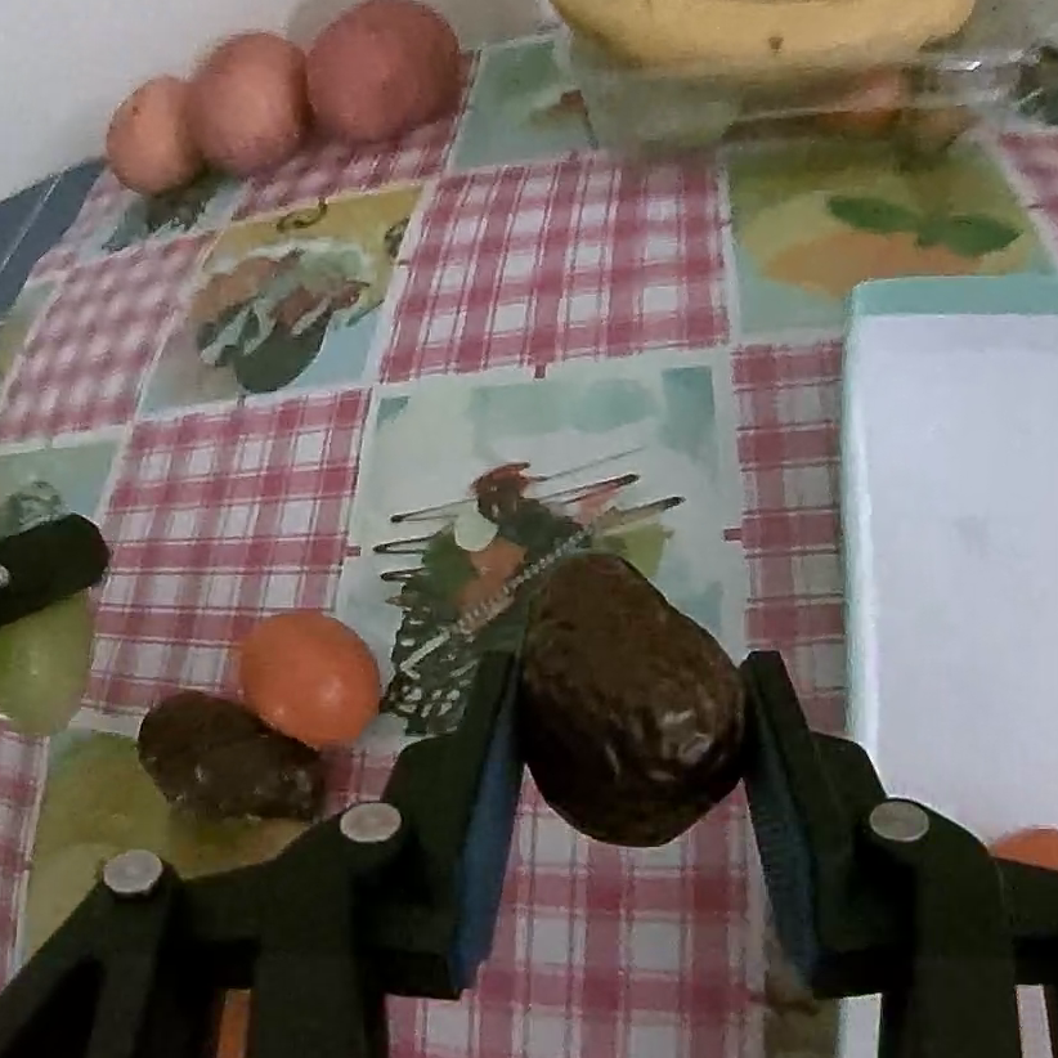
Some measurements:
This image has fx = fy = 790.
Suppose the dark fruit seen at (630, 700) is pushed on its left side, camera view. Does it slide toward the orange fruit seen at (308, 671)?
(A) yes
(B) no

B

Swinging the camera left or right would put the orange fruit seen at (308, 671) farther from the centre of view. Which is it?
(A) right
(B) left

A

